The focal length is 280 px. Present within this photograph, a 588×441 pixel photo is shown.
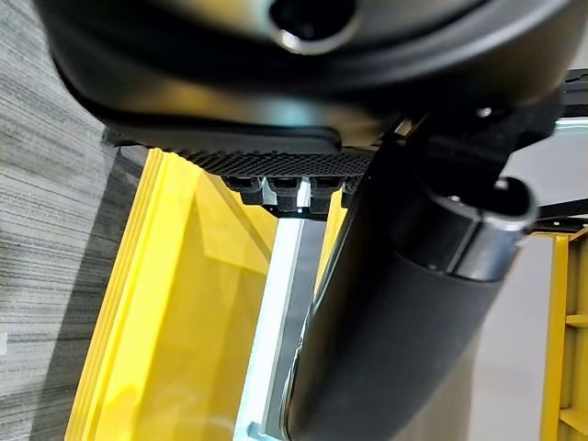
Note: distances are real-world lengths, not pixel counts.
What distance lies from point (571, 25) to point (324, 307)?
2.57 inches

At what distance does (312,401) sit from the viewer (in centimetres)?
7.6

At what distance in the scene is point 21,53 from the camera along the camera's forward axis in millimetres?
439

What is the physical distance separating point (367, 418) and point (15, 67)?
2.230ft

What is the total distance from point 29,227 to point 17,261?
5.9cm

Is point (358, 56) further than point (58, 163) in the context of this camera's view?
No

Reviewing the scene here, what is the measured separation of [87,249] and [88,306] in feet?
0.376

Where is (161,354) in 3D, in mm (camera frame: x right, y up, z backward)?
(-274, -231, -523)

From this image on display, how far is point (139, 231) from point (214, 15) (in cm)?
52.0

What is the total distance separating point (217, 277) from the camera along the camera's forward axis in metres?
0.640

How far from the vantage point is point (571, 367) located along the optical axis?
0.554 meters

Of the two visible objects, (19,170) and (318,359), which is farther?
(19,170)

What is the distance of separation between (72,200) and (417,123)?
2.157 feet

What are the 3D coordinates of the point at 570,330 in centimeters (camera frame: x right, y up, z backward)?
(55.0, -20.8, -57.9)

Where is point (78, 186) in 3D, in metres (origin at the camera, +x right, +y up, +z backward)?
(-0.434, 0.084, -0.529)

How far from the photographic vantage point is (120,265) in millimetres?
471

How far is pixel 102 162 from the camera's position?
56.3cm

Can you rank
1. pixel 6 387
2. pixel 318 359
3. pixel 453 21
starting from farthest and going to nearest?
1. pixel 6 387
2. pixel 318 359
3. pixel 453 21

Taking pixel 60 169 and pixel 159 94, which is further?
pixel 60 169

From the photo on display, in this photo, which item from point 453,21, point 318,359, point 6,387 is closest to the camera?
point 453,21

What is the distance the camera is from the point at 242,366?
760 millimetres

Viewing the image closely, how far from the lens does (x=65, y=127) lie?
0.505 metres

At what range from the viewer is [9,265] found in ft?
1.480
